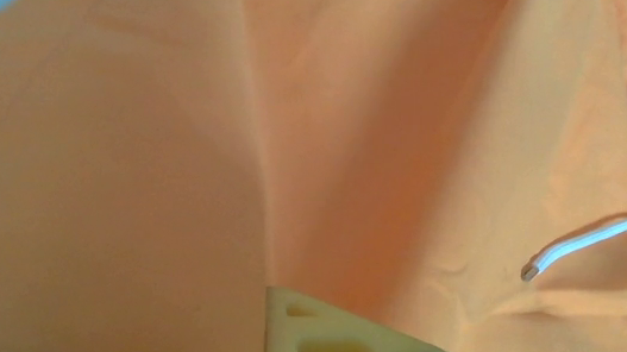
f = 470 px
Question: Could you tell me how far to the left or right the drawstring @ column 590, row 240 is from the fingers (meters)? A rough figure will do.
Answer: 0.17 m right, more or less.

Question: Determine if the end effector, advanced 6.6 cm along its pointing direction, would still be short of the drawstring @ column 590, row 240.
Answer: yes

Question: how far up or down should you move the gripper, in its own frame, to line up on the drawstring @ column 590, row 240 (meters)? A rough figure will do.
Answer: You'd move 0.08 m down.

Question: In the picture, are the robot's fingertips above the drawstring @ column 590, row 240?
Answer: No.

